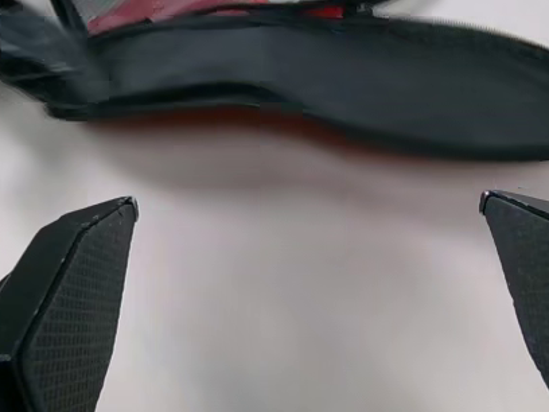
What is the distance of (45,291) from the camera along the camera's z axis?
6.6 centimetres

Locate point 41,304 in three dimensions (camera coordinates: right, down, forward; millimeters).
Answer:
(-29, 12, 65)

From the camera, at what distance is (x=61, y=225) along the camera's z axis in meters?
0.082

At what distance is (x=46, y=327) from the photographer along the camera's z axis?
0.210ft

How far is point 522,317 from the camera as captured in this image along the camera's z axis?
94 millimetres

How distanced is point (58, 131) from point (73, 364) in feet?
0.726

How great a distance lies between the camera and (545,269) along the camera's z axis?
0.281 ft

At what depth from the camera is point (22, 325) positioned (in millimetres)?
62

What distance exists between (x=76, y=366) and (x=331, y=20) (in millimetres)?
256

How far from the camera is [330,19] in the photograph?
0.290 meters

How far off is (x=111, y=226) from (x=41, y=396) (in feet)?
0.109

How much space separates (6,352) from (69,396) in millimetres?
16

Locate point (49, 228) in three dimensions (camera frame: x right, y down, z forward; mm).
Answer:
(-35, 3, 81)

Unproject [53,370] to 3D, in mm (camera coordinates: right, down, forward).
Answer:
(-27, 20, 66)

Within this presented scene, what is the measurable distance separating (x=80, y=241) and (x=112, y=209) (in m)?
0.018

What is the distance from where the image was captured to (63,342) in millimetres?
69

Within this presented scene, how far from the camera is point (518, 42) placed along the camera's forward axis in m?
0.288
